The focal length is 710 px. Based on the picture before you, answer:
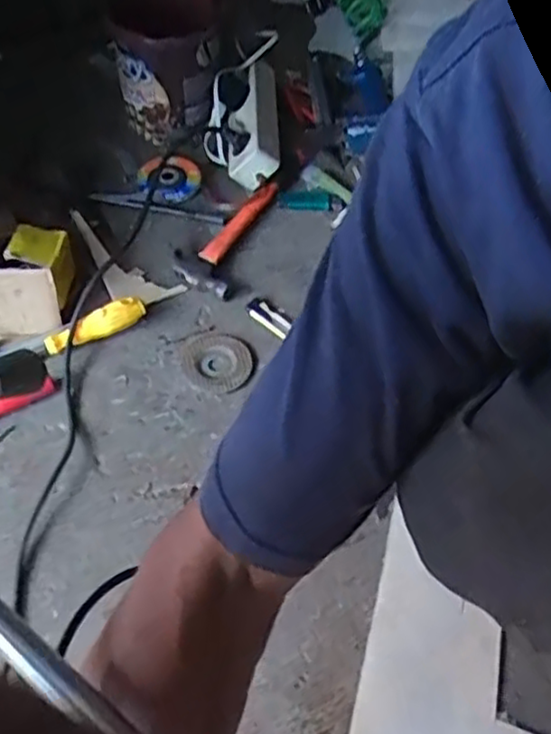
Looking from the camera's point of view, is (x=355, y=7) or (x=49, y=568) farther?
(x=355, y=7)

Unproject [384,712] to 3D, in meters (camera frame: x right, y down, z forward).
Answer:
(0.084, 0.267, 0.546)

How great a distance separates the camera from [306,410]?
295mm

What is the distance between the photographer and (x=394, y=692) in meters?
0.55

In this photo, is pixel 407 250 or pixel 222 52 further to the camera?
pixel 222 52

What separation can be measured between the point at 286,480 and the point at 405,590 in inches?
13.21

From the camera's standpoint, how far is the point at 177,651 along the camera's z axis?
30.8 cm

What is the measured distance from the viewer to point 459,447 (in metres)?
0.28

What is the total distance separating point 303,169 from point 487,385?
0.70m

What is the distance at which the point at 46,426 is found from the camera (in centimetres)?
70.2

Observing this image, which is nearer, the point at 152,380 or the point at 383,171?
the point at 383,171

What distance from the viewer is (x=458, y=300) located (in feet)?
0.86

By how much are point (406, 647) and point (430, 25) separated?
99.7 cm

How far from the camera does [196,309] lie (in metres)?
0.80

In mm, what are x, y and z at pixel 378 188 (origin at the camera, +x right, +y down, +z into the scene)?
(39, -68, 273)

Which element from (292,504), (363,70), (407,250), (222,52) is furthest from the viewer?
(363,70)

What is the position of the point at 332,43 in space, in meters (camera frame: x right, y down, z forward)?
(0.088, -0.495, 1.106)

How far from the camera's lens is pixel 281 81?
1.03 metres

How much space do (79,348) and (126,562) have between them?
0.24 metres

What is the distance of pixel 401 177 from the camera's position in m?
0.26

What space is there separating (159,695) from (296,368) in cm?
15.3

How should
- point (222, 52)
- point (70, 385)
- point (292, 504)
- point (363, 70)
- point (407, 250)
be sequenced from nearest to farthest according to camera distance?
point (407, 250), point (292, 504), point (70, 385), point (222, 52), point (363, 70)

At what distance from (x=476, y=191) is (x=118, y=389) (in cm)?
54.3
